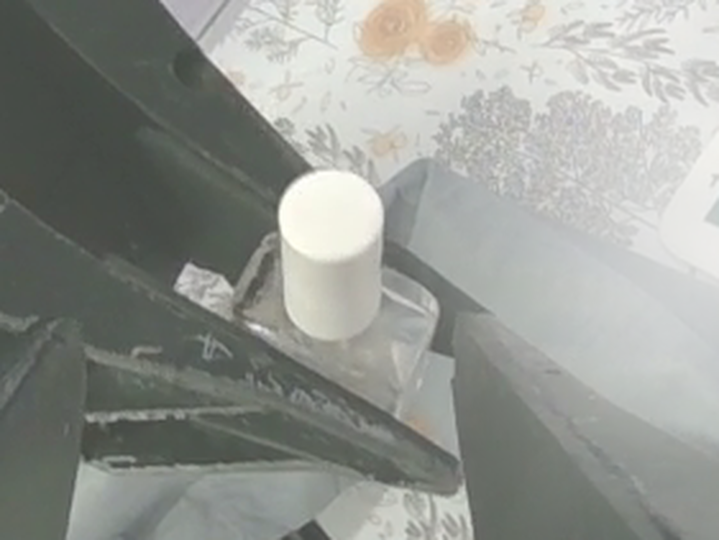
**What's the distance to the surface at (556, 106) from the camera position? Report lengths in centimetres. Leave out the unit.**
55.1

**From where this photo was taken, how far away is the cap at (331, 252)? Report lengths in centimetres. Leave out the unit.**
16.2

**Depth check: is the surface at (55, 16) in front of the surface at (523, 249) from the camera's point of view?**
Yes

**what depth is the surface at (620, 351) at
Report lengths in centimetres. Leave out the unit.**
41.8

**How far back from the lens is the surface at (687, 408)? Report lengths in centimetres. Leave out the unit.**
40.1

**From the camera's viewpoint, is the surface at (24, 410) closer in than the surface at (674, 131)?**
Yes

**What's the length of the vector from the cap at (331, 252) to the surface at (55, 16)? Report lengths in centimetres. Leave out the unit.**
6.3

